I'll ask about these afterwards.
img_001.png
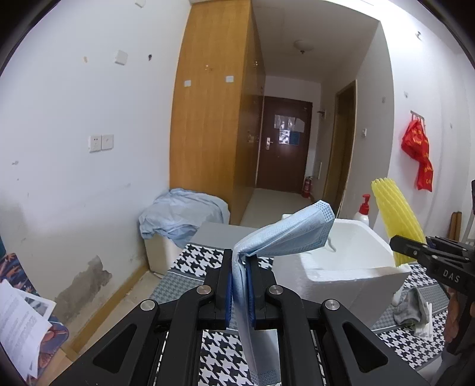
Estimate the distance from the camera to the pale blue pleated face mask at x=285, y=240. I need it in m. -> ~0.114 m.
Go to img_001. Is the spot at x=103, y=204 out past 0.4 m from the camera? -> Yes.
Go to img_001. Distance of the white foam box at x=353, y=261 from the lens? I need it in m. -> ~0.289 m.
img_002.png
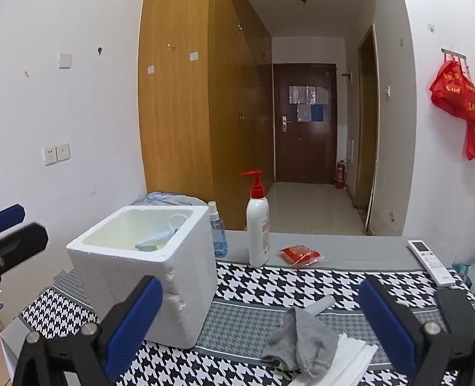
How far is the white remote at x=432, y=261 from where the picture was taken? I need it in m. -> ~0.374 m.
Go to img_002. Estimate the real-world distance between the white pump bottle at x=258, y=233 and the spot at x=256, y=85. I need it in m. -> ~2.604 m.
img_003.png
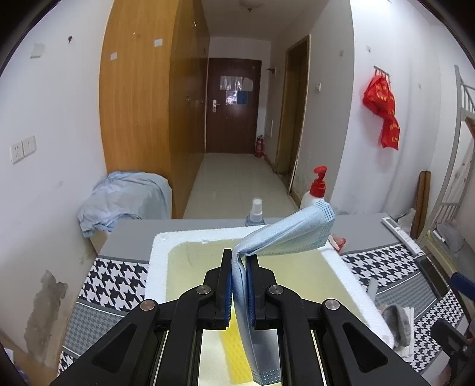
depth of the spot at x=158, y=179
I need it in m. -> ~1.212 m.
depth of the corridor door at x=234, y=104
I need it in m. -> ~3.225 m.
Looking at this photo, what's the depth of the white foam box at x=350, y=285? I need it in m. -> ~0.128 m.
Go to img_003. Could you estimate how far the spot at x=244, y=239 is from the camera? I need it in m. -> ~0.108 m.
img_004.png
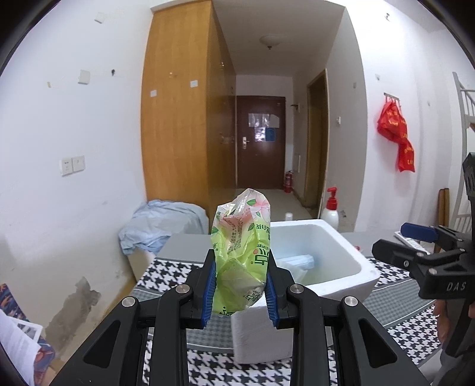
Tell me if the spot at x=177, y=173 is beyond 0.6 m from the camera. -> Yes.
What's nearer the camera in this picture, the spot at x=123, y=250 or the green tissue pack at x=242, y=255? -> The green tissue pack at x=242, y=255.
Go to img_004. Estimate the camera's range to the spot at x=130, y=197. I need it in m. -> ~1.257 m.
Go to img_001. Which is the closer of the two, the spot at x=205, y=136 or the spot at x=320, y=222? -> The spot at x=320, y=222.
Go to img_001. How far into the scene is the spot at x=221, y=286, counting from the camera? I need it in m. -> ~0.083 m.
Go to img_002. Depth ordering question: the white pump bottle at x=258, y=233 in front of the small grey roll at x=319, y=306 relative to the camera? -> No.
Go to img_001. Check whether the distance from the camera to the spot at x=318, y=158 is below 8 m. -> Yes.
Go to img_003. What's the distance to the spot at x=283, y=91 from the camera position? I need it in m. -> ~2.248 m.
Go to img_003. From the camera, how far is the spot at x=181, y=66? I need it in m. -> ~1.127 m.
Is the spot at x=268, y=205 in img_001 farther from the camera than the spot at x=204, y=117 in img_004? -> Yes.
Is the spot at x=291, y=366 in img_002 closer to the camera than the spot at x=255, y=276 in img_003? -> No.
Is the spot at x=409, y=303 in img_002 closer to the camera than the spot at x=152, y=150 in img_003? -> Yes.
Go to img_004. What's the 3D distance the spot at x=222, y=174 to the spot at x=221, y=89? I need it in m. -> ~1.041 m.
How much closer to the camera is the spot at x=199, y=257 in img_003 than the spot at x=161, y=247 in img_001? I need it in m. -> 0.987 m.
